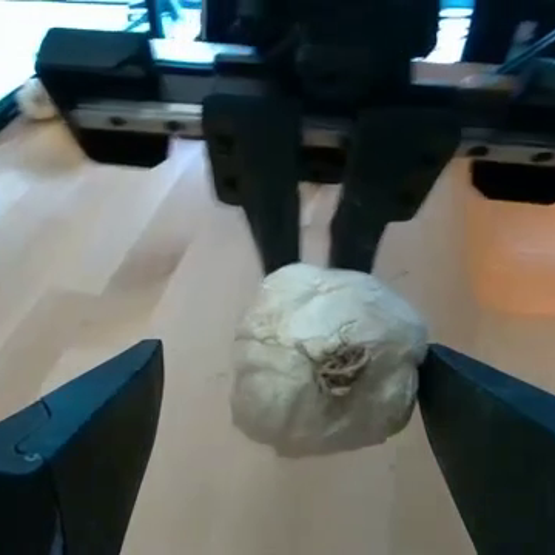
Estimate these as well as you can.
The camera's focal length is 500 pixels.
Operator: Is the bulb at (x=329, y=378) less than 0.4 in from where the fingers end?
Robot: No
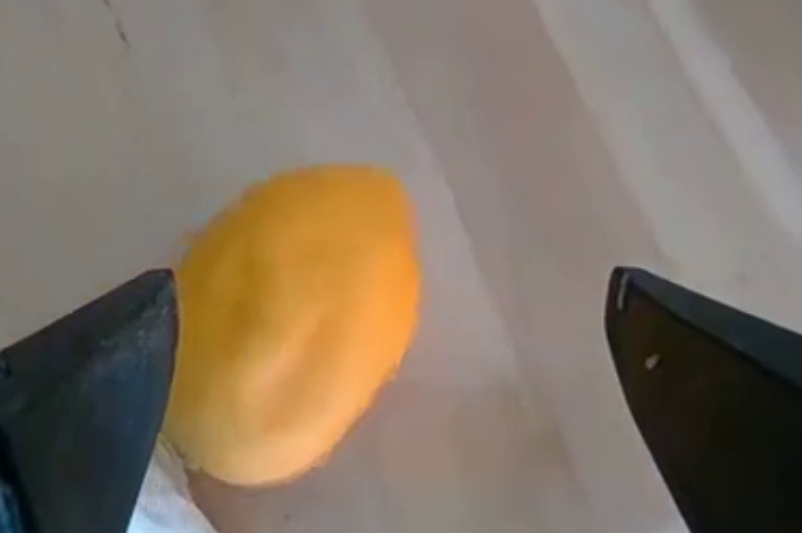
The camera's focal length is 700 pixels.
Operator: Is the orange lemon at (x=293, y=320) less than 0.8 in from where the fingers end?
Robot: No
